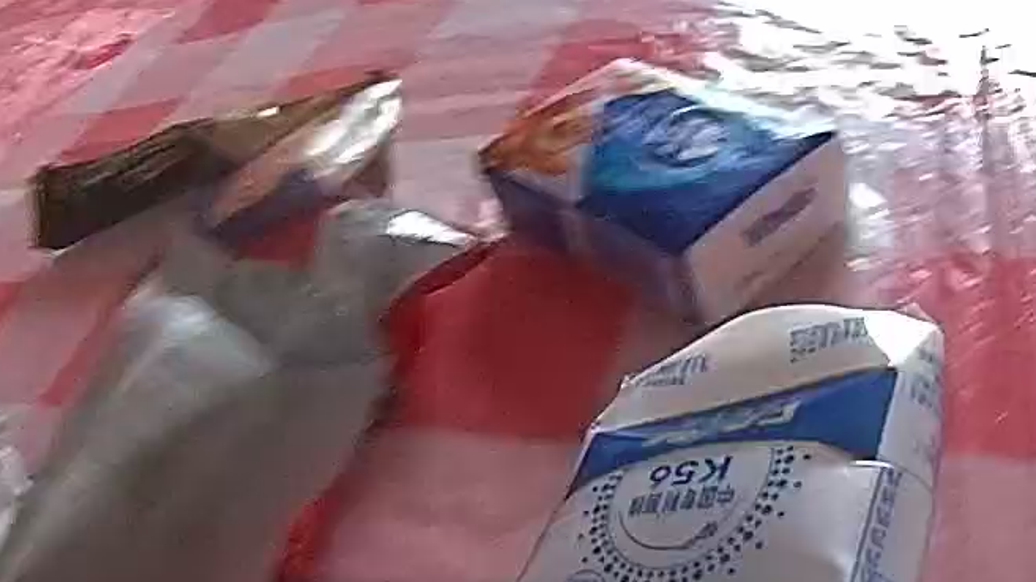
I want to know how far the blue tissue pack near (674, 185) is from the camera.
7.9 inches
How long is the blue tissue pack near (674, 185) from one end to the other?
3.5 inches
How far into the scene is the white-and-blue pouch near (722, 563), counting from the camera?
4.1 inches
